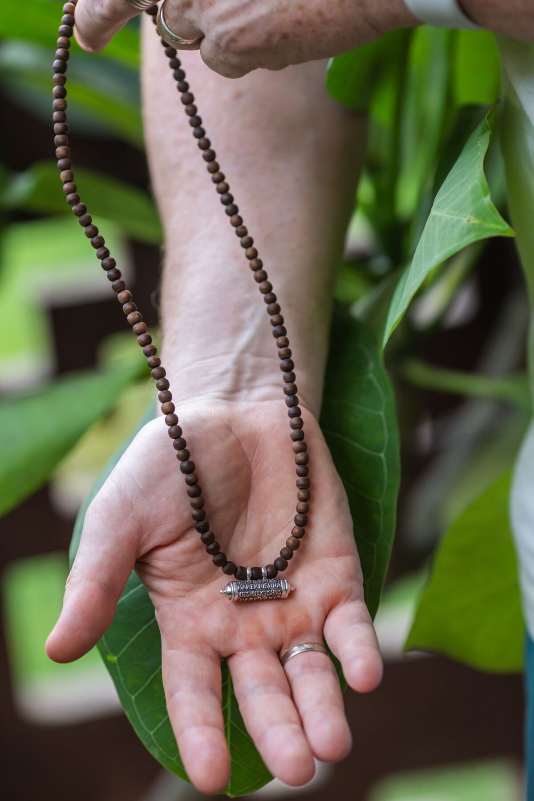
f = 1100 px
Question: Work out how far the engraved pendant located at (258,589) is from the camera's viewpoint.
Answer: 18.2 inches

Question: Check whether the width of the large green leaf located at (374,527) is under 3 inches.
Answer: no

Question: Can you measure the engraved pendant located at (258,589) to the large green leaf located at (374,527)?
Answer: 2.6 inches

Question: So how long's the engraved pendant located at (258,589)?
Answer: 1.2 inches

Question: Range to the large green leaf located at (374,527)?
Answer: 19.4 inches

